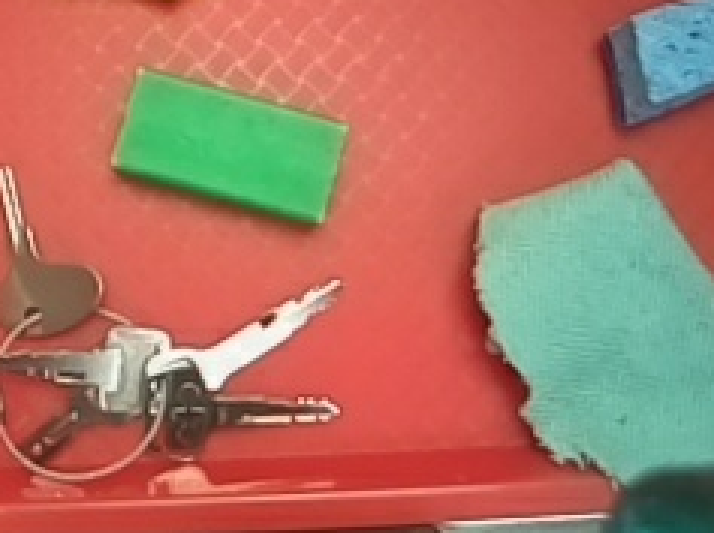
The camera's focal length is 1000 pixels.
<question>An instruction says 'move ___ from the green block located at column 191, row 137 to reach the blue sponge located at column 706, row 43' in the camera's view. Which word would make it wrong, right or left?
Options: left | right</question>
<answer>left</answer>
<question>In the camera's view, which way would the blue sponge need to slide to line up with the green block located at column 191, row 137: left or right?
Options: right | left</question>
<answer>left</answer>
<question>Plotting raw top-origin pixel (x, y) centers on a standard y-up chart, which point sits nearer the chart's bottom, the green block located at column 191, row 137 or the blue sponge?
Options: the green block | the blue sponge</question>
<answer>the blue sponge</answer>
